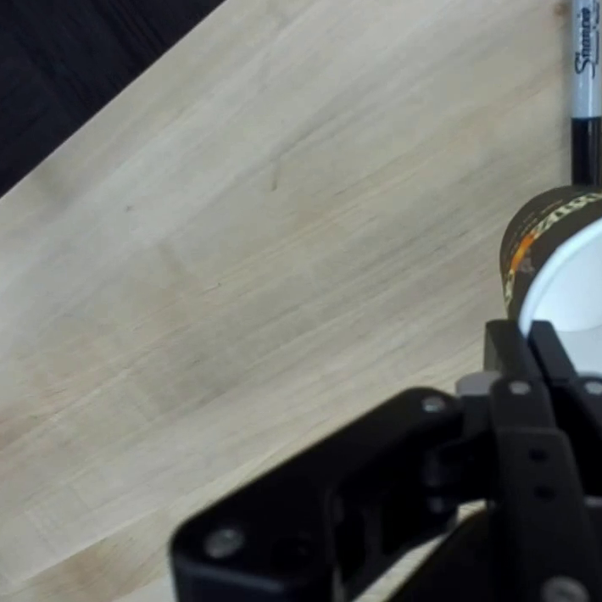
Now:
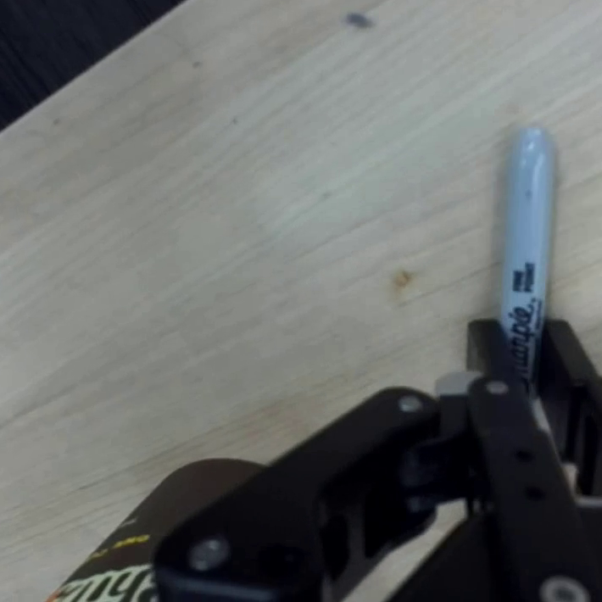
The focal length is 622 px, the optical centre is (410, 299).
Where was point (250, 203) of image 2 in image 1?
out of view
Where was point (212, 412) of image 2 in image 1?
[427, 126]
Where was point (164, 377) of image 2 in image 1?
[397, 101]
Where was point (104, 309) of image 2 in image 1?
[360, 53]
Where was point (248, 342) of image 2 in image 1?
[454, 69]
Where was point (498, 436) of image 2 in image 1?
on the gripper
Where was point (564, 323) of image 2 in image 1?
moved
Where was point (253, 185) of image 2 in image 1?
out of view
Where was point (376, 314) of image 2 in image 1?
[541, 38]
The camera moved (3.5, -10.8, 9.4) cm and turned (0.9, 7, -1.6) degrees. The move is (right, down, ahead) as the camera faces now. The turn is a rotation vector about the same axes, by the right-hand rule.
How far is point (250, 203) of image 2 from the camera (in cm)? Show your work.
In image 1: out of view, so can't triangulate
Estimated depth ≈ 16.6 cm
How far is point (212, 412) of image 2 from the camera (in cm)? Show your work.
In image 1: (427, 126)
Lens distortion: small
Corrected for the turn = (427, 126) rotated by (-0.9, -7, 1.6) degrees = (356, 135)
Parallax in y = 135 − 412 = -277 px
Pixels from centre = 135 − 299 = -164 px
Depth = (focal length × move down − pixels from centre × move ahead) / parallax = (622 × (-10.8) − (-164) × 9.4) / (-277) = (-6717.6 − (-1541.6)) / (-277) = -5176 / (-277) = 18.7 cm
